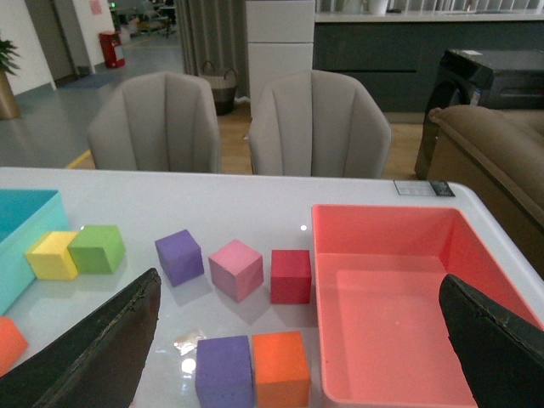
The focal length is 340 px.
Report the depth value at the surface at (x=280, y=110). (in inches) Approx. 40.0 inches
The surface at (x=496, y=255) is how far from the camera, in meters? Approx. 0.631 meters
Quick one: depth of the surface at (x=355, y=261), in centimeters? Approx. 61.4 centimeters
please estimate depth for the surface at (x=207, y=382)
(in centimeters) Approx. 36.7 centimeters
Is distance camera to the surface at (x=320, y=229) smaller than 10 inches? No
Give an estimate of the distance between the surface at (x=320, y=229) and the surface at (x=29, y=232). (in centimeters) Approx. 49.3 centimeters
